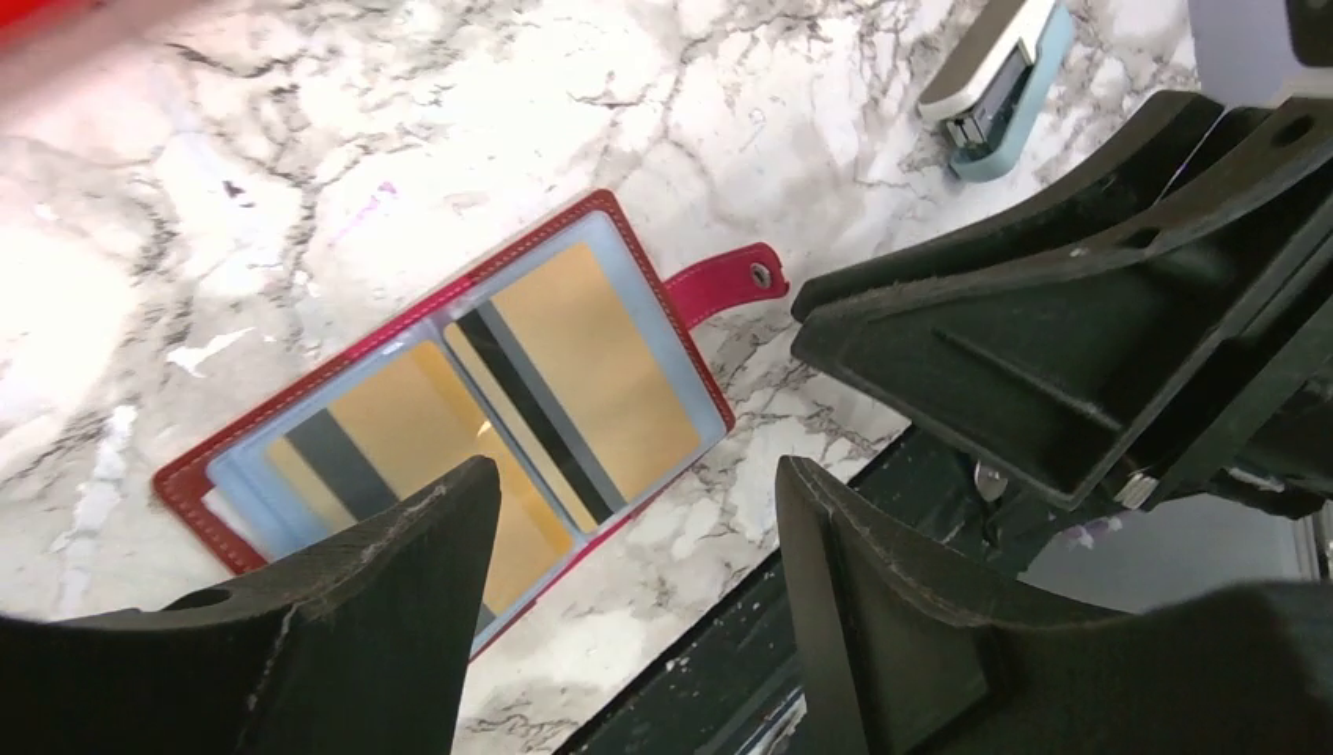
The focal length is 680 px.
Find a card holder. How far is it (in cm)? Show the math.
Pixel: (535, 370)
Edge pixels: (418, 301), (584, 554)
Size in the image = sqrt((584 - 418)^2 + (554 - 301)^2) = 303 px
True size ≈ 10.1 cm
Distance = focal length * true size / size in the image = 680 * 10.1 / 303 = 22.7 cm
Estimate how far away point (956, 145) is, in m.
0.332
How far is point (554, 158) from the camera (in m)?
0.229
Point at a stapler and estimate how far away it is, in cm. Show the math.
Pixel: (983, 98)
Edge pixels: (947, 61), (1042, 105)
Size in the image = sqrt((1042 - 947)^2 + (105 - 61)^2) = 105 px
True size ≈ 5.3 cm
Distance = focal length * true size / size in the image = 680 * 5.3 / 105 = 34.3 cm
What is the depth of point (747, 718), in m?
0.292
